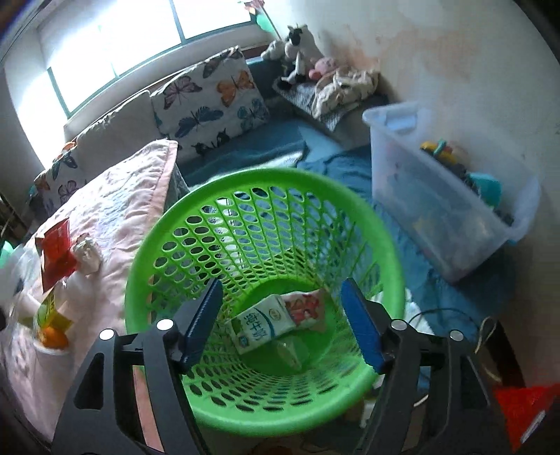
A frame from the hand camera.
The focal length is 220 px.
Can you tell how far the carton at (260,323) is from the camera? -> 321 mm
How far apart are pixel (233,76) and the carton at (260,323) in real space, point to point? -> 1117 mm
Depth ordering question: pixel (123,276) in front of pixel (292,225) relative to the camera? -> yes
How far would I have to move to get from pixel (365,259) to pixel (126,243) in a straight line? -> 295 mm
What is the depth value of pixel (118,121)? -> 801 mm
